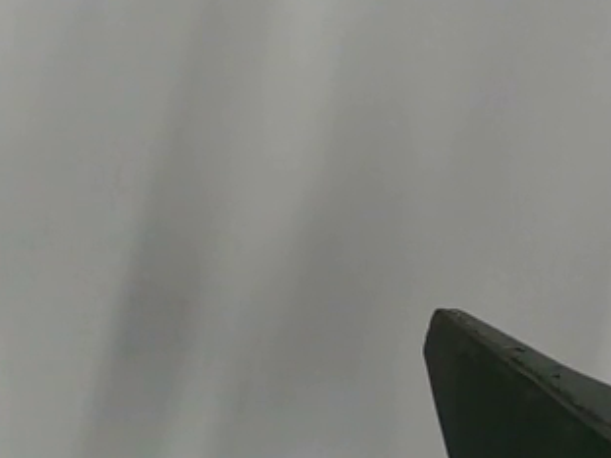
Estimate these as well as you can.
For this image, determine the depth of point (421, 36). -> Around 260 mm
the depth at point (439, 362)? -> Around 151 mm
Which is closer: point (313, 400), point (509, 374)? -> Point (509, 374)
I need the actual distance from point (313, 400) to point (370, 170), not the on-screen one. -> Around 75 mm
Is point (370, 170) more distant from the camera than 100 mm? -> Yes
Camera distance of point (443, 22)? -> Around 261 mm
